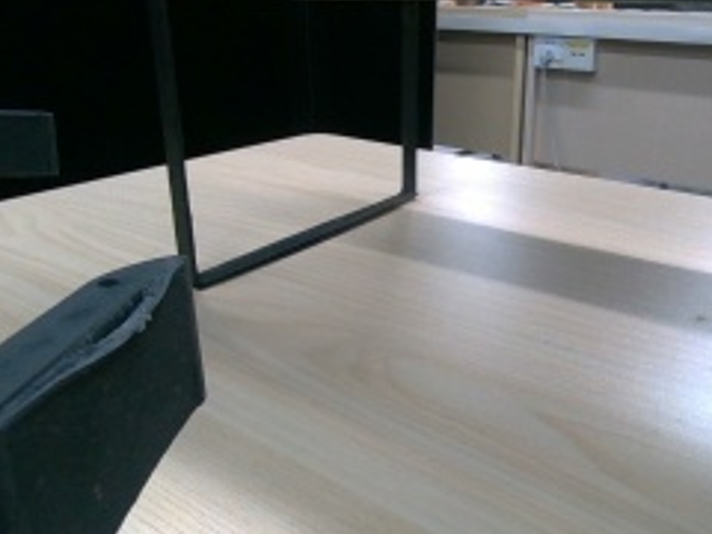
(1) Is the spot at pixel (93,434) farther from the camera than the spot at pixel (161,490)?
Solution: nope
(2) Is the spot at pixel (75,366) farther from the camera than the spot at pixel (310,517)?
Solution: nope
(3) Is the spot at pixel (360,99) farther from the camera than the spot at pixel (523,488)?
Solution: yep
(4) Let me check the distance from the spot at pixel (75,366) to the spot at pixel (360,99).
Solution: about 154.3 cm
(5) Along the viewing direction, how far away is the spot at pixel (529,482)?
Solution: about 19.6 cm
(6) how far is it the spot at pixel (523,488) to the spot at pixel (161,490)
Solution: about 10.9 cm
